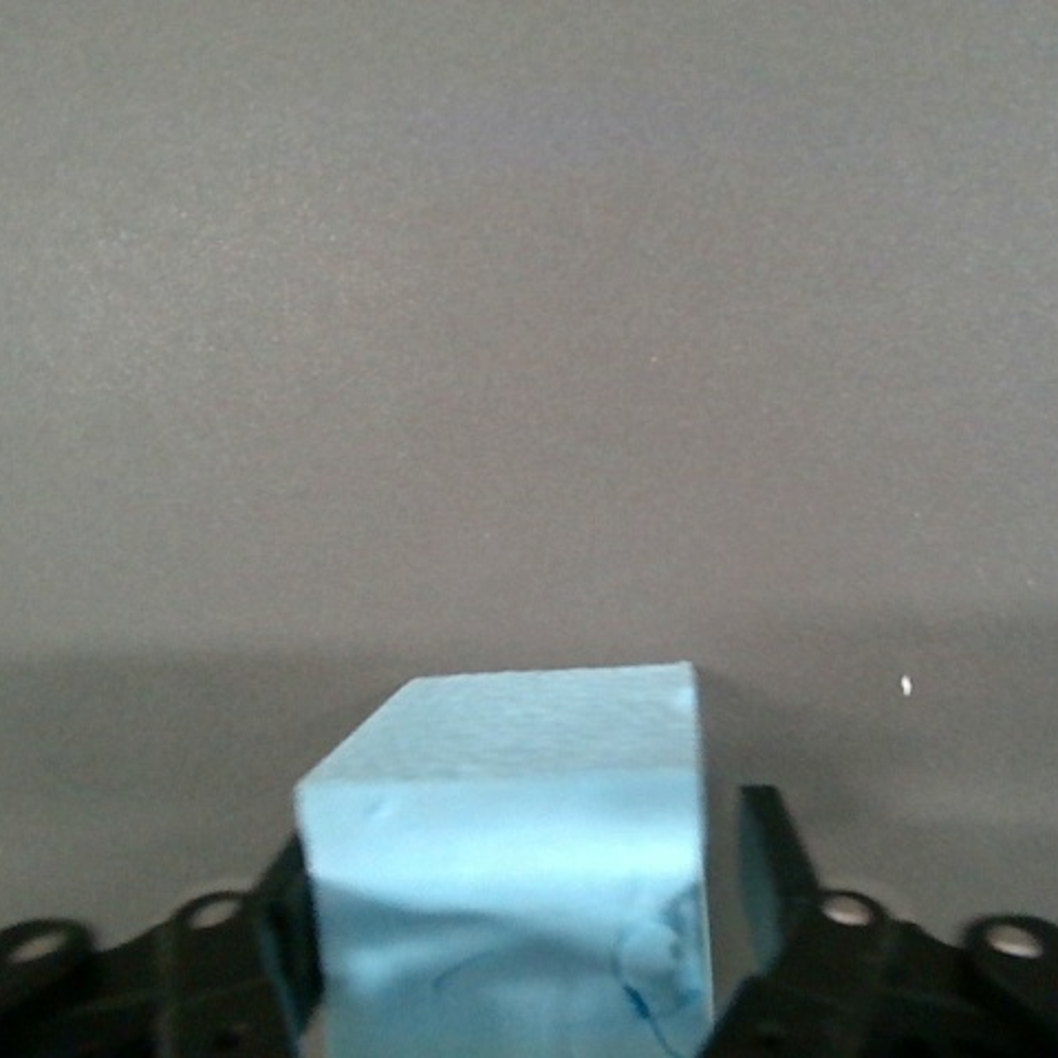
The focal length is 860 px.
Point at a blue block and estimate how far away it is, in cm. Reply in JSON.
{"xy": [505, 825], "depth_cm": 12.0}
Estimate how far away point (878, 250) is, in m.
0.17
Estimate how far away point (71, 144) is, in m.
0.17
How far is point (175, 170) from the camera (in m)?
0.17
